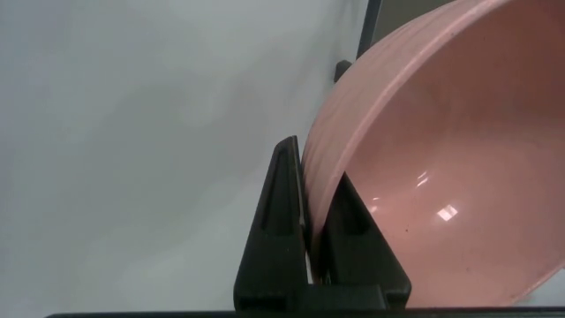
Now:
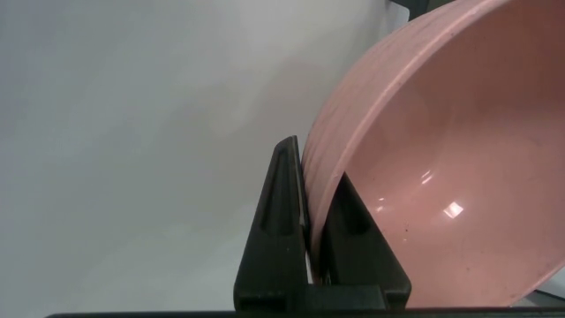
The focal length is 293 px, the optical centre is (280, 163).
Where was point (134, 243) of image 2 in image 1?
[107, 170]
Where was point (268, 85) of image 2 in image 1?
[237, 31]
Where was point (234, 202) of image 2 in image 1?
[202, 148]
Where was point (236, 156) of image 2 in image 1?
[206, 98]
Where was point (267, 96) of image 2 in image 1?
[236, 43]
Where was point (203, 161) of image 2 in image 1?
[176, 95]
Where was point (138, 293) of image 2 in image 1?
[106, 230]
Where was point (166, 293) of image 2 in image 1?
[133, 237]
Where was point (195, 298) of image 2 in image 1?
[161, 250]
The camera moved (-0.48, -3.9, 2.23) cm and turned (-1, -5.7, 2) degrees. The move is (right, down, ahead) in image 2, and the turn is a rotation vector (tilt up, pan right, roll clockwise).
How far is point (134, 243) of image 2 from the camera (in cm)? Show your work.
Same point in image 1: (107, 170)
Lens distortion: small
With the camera's turn undone = (107, 170) rotated by (1, 5.7, -2) degrees = (145, 170)
Parallax in y = 170 - 243 = -73 px
Pixels from centre = 170 - 163 = 7 px
Depth = (focal length * move down - pixels from centre * move ahead) / parallax = (293 * (-3.9) - 7 * 2.23) / (-73) = (-1142.7 - 15.61) / (-73) = -1158.31 / (-73) = 15.9 cm
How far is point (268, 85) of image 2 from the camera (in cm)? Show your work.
Same point in image 1: (237, 31)
Lens distortion: small
With the camera's turn undone = (237, 31) rotated by (1, 5.7, -2) degrees = (262, 27)
Parallax in y = 27 - 85 = -58 px
Pixels from centre = 27 - 163 = -136 px
Depth = (focal length * move down - pixels from centre * move ahead) / parallax = (293 * (-3.9) - (-136) * 2.23) / (-58) = (-1142.7 - (-303.28)) / (-58) = -839.42 / (-58) = 14.5 cm
